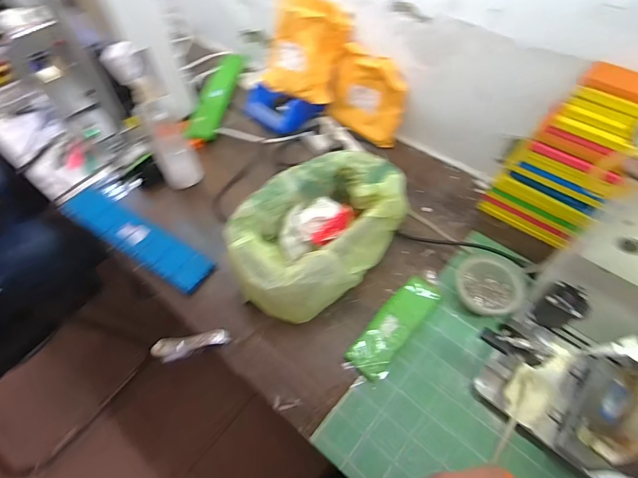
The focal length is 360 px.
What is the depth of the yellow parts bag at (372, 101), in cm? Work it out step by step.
Edge pixels: (385, 57), (354, 133)
Physical span: about 17.4 cm
Span in pixels = sqrt((385 - 354)^2 + (133 - 57)^2) = 82 px
Distance = focal length * physical span / span in pixels = 360 * 17.4 / 82 = 76.4 cm
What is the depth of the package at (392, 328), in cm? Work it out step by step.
Edge pixels: (429, 281), (359, 373)
Physical span: about 18.1 cm
Span in pixels = sqrt((429 - 359)^2 + (373 - 281)^2) = 116 px
Distance = focal length * physical span / span in pixels = 360 * 18.1 / 116 = 56.2 cm
